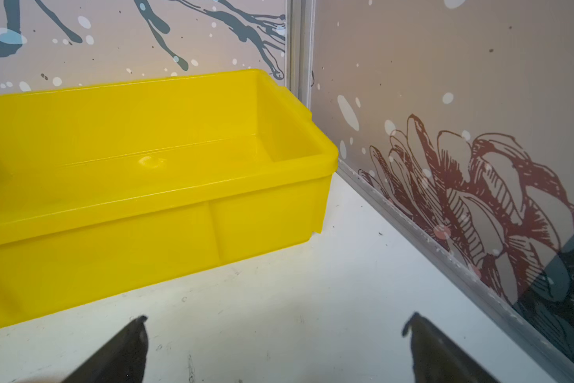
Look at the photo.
Please report the distance between the fingertips and the yellow plastic bin at pixel (127, 161). Give it in m. 0.351
